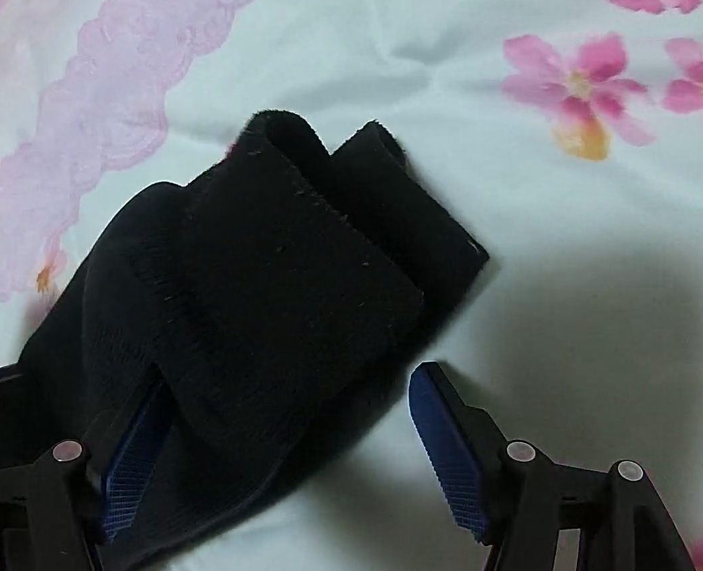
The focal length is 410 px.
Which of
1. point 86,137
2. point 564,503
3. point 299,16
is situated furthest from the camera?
point 86,137

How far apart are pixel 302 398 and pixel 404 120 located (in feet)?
0.313

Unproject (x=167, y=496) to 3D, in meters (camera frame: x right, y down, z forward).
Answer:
(-0.061, 0.076, 0.122)

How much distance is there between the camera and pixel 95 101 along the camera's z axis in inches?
7.94

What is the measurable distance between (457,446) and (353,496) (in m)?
0.058

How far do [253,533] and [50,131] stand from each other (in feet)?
0.939

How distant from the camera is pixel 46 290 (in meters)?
0.218

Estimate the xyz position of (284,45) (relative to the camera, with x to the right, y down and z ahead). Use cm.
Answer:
(-2.5, -9.9, 15.0)

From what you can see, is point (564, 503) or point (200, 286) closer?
point (564, 503)

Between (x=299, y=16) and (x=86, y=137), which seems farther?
(x=86, y=137)

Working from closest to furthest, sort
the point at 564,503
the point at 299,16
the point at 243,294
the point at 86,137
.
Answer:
the point at 564,503, the point at 243,294, the point at 299,16, the point at 86,137

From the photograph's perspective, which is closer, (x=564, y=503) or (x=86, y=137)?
(x=564, y=503)

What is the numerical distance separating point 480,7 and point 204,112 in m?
0.127

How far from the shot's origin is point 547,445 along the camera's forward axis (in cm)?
10.7

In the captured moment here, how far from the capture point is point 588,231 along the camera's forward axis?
0.355 feet

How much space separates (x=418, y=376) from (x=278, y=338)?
1.53 inches

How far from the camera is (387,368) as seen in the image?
123mm

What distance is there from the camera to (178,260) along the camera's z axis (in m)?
0.112

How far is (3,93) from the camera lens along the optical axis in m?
0.264

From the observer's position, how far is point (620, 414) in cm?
9.9

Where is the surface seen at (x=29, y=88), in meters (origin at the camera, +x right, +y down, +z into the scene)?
(-0.267, -0.165, 0.240)

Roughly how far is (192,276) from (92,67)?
0.205m

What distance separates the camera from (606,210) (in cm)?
10.6
